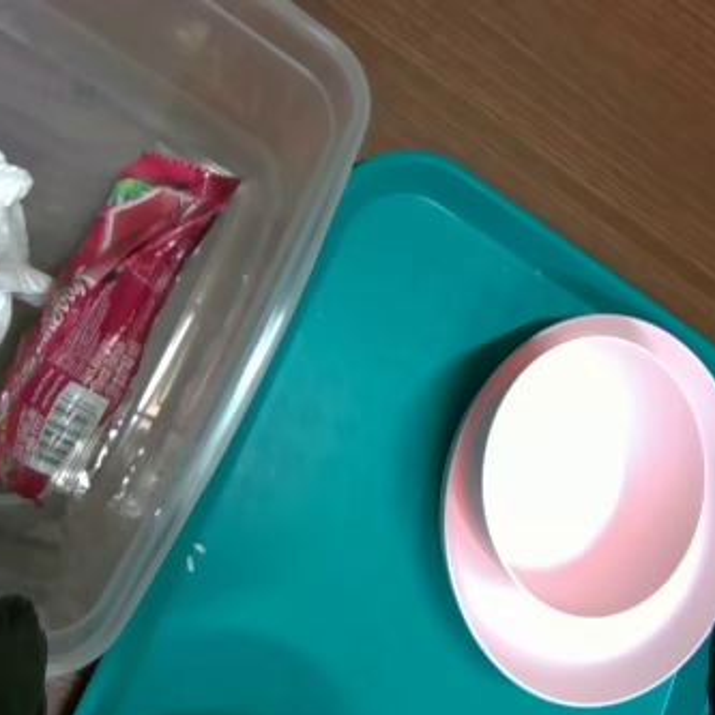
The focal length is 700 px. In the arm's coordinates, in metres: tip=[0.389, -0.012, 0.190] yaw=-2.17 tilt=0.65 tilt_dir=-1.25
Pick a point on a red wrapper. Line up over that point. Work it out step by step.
Red wrapper: at (74, 366)
Going straight down, the gripper lands at: (168, 492)
Gap right in the picture ≈ -0.037 m
Gap up in the picture ≈ 0.046 m
Picture right, in the arm's axes = (cos(yaw), sin(yaw)) = (cos(-2.17), sin(-2.17)) = (-0.564, -0.826)
Picture up, in the arm's axes = (-sin(yaw), cos(yaw)) = (0.826, -0.564)
Move = gap right × picture right + gap up × picture up = -0.037 × (-0.564, -0.826) + 0.046 × (0.826, -0.564) = (0.059, 0.005) m
Target = tip + move = (0.389, -0.012) + (0.059, 0.005) = (0.448, -0.007) m
Distance to move = √(0.059² + 0.005²) = 0.059 m
Lined up before the move (within 0.02 m)? 0.059 ≥ 0.02, so no
